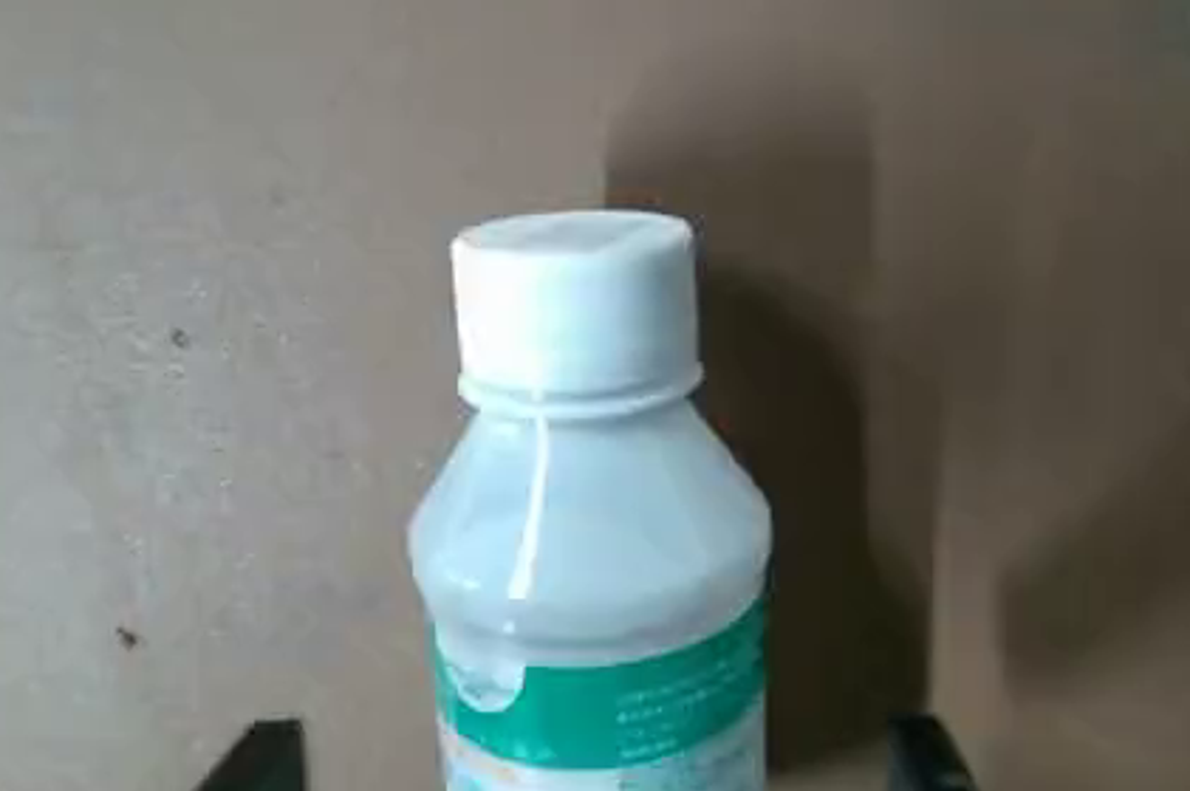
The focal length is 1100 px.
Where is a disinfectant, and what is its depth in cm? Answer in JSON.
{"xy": [595, 634], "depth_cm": 12.2}
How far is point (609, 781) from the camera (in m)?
0.127
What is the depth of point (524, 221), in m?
0.137
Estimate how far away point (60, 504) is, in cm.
17.9
